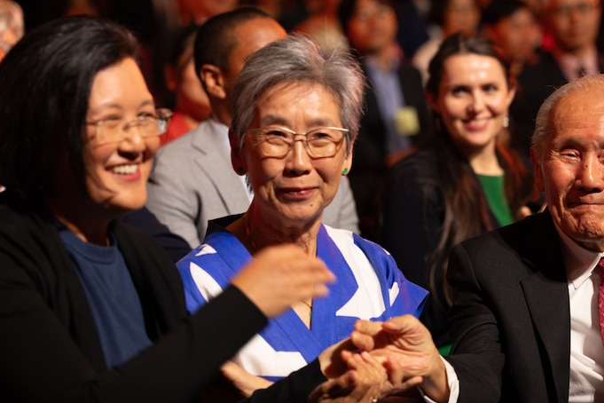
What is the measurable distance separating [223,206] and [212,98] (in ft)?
2.32

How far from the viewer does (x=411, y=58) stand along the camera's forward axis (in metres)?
15.4

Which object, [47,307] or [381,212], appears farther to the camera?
[381,212]

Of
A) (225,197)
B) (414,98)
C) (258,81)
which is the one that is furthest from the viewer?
(414,98)

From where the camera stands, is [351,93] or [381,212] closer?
[351,93]

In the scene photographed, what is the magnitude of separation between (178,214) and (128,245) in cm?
288

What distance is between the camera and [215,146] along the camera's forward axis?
687cm

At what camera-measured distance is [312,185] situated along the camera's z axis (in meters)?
4.63

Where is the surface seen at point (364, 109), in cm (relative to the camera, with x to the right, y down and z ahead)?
(16, -23, 504)

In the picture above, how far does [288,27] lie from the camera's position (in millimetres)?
14687

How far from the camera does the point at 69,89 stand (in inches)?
130

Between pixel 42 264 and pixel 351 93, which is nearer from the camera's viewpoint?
pixel 42 264

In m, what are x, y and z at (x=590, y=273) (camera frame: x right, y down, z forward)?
(0.72, 0.18, 4.91)

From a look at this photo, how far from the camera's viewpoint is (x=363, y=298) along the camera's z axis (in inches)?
184

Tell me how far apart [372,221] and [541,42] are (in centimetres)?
752

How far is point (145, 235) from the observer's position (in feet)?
12.8

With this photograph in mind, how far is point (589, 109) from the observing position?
187 inches

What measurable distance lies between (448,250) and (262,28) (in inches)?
42.3

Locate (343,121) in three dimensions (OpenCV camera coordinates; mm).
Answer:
(100, -193, 4755)

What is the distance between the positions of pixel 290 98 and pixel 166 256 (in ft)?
2.64

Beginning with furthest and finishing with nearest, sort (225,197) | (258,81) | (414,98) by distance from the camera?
(414,98)
(225,197)
(258,81)

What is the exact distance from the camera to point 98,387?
3.12 metres

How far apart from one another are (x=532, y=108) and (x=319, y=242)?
5.68 meters
